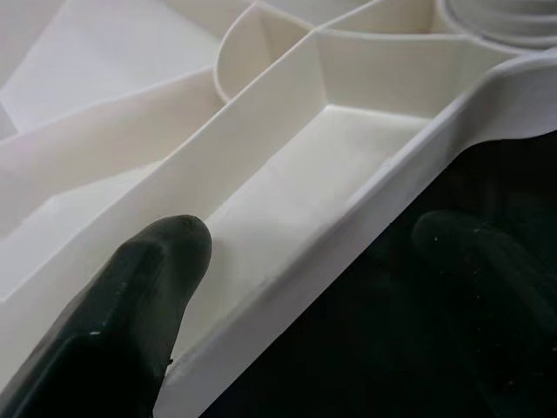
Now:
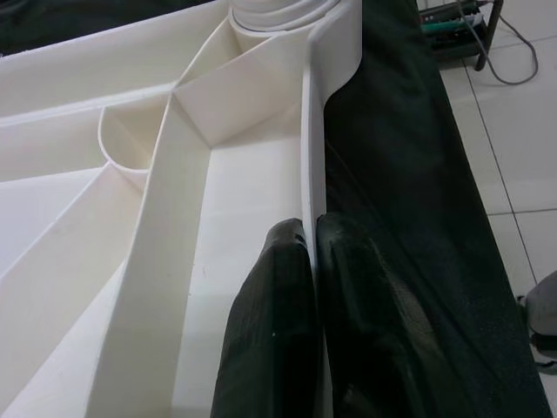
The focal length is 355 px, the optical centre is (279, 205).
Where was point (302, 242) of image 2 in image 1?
on the gripper
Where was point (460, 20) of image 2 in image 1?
out of view
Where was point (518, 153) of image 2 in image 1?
out of view
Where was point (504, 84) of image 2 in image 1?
out of view
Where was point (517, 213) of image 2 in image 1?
out of view
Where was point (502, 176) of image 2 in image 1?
out of view
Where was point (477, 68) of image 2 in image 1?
out of view
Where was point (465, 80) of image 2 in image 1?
out of view
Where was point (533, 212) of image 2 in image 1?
out of view
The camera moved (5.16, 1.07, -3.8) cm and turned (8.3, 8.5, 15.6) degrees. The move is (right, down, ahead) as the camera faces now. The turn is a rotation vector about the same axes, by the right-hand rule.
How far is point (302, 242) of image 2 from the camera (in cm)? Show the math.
Match in image 1: it moves with the camera, so can't triangulate
Estimated depth ≈ 8.0 cm
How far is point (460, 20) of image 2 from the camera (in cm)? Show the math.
Match in image 1: out of view, so can't triangulate
Estimated depth ≈ 91.8 cm
